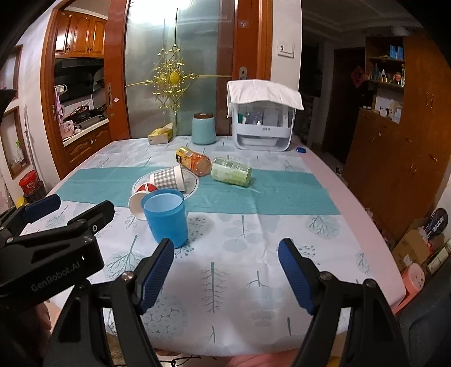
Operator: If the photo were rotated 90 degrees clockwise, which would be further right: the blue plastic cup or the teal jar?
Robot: the teal jar
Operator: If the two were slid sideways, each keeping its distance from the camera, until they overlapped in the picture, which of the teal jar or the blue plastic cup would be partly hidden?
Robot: the teal jar
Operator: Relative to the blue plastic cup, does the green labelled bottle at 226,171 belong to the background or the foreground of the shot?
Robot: the background
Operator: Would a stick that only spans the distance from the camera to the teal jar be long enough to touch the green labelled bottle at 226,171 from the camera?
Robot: yes
